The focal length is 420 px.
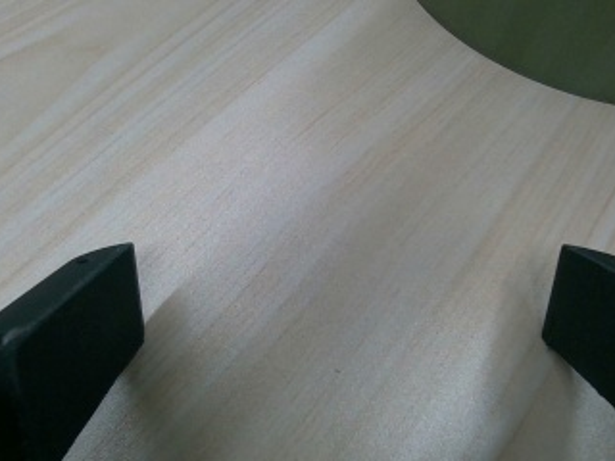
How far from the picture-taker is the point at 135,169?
0.119m

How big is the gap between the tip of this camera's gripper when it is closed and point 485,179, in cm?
4.7

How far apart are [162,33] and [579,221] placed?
146 mm

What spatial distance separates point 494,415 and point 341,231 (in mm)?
56

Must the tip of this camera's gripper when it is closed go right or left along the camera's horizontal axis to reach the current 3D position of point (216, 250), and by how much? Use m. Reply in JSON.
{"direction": "left", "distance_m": 0.033}

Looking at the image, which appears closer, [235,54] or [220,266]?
[220,266]

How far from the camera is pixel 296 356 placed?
9.7 centimetres

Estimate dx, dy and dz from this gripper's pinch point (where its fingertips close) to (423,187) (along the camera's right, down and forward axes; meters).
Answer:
(0.023, -0.019, 0.006)

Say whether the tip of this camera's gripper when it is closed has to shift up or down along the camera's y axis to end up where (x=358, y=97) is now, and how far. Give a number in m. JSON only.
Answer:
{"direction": "up", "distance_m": 0.049}

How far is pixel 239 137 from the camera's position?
125 millimetres

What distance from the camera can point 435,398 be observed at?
0.307 feet

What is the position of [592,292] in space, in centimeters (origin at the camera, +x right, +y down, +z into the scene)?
(5.3, 1.2, 7.7)

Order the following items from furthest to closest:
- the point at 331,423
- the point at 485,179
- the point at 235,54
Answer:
the point at 235,54 > the point at 485,179 > the point at 331,423

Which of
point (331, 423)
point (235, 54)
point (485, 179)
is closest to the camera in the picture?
point (331, 423)

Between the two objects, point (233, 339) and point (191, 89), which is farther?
point (191, 89)

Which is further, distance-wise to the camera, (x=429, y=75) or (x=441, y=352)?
(x=429, y=75)

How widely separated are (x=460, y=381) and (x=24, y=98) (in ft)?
0.498

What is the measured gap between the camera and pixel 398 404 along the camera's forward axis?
3.66 inches

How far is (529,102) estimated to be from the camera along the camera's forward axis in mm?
133

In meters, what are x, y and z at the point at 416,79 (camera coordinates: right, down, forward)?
(0.036, -0.050, 0.137)

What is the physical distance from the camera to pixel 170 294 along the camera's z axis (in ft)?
0.339

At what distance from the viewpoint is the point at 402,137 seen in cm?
12.6

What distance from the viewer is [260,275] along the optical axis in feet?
0.347

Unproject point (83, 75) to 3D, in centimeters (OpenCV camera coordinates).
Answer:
(-7.4, -5.1, 13.6)

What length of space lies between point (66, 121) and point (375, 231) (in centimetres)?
10.0

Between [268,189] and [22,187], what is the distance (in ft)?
0.230

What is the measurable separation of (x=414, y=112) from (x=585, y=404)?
9.0 cm
